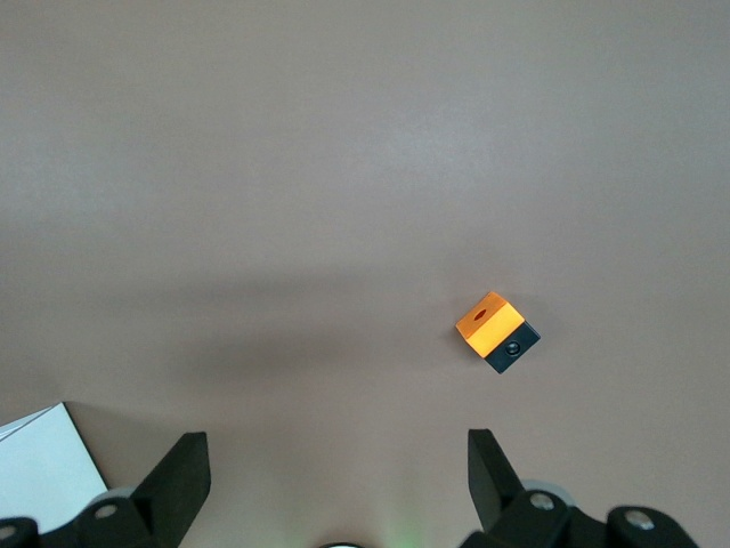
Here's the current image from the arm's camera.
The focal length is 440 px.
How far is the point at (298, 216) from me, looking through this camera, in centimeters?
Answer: ~60.2 cm
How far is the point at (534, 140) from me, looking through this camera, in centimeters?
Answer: ~58.2 cm
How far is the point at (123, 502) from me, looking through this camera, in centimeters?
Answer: ~10.5 cm
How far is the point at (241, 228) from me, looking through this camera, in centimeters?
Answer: ~60.5 cm
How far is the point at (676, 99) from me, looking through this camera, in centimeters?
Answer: ~57.2 cm
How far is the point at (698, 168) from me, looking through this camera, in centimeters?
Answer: ~58.6 cm
